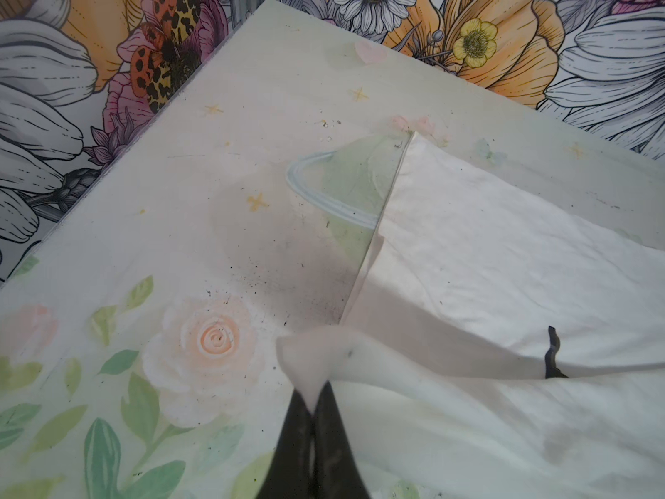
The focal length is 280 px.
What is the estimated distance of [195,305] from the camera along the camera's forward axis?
0.24 meters

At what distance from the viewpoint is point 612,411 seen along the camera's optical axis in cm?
26.6

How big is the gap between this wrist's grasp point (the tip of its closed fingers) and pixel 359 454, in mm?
133

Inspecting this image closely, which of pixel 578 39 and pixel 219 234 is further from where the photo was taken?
pixel 578 39

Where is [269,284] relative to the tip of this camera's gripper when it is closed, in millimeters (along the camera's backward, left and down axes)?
(-169, 54, -17)

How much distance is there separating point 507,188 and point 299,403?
390mm

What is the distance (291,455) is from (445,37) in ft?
1.73

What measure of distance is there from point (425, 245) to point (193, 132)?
0.29 meters

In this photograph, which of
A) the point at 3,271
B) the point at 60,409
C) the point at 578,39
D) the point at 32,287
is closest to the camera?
the point at 60,409

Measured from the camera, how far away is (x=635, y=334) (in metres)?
0.33

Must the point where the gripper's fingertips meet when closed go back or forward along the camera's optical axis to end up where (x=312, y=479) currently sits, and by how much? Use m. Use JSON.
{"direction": "back", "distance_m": 0.019}

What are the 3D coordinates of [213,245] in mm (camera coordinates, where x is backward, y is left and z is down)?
(-267, 118, -4)

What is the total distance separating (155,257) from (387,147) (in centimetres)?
29.0

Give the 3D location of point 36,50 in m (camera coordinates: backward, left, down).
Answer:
(-0.211, 0.246, -0.155)

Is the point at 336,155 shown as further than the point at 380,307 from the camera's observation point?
Yes

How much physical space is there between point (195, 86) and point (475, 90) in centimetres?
41.0

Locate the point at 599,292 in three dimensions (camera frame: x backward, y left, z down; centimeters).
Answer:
(-33.8, -29.8, 4.5)

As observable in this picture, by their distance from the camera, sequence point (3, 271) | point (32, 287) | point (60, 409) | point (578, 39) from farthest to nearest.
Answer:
1. point (578, 39)
2. point (3, 271)
3. point (32, 287)
4. point (60, 409)

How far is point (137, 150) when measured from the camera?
288 mm

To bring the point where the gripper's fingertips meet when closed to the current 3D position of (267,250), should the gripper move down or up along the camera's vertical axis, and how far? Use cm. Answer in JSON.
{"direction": "up", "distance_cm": 4.8}

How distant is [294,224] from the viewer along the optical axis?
0.29m

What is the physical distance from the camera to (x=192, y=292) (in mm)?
247

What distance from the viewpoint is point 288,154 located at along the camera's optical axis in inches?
12.84

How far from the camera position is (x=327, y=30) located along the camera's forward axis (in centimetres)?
43.2

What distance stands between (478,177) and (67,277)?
0.45 m

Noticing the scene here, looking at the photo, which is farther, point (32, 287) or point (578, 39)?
point (578, 39)

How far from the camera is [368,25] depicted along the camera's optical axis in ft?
1.45
